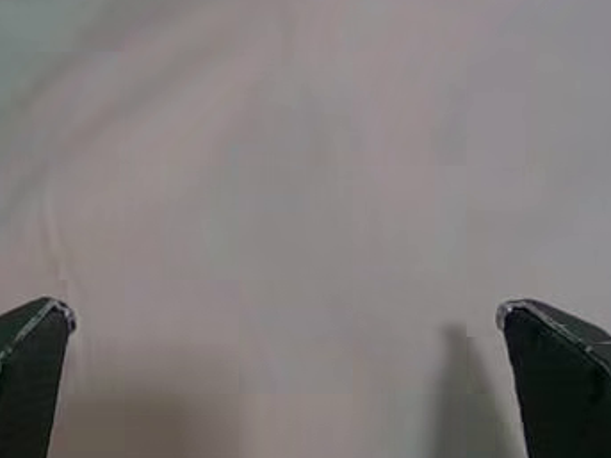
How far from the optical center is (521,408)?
0.358 ft

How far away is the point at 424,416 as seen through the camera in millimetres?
133

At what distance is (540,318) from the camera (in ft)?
0.35

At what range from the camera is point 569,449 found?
9.2cm

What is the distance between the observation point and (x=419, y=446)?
13.1 cm
